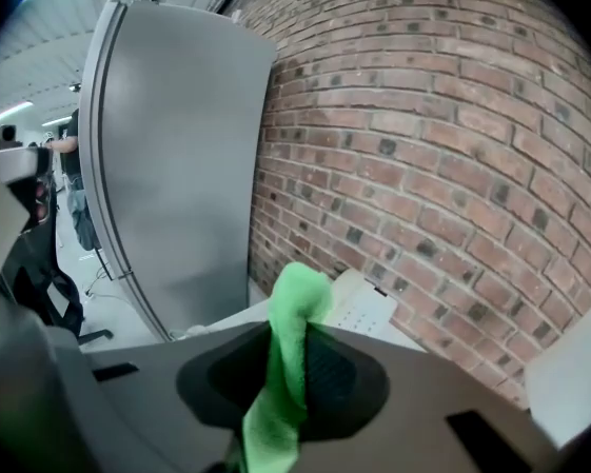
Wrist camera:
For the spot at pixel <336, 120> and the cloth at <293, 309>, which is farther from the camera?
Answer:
the spot at pixel <336, 120>
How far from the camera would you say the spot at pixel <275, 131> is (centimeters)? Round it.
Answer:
about 55 cm
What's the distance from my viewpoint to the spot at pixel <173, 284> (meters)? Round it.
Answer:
about 0.53 m
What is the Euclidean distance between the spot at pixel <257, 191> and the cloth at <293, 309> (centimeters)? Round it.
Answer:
about 69 cm
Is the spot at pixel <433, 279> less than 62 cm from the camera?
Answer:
yes
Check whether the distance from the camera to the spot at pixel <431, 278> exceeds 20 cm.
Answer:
yes
